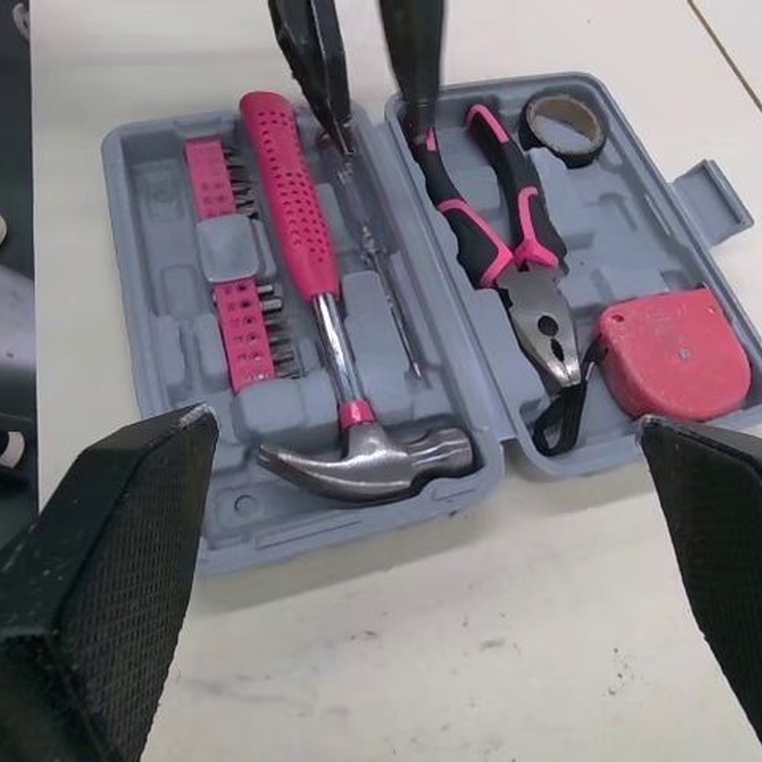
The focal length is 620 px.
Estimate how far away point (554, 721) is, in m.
0.21
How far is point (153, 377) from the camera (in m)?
0.22
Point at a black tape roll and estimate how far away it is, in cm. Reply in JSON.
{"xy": [559, 107], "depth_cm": 31.5}
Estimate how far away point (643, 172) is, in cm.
29.5
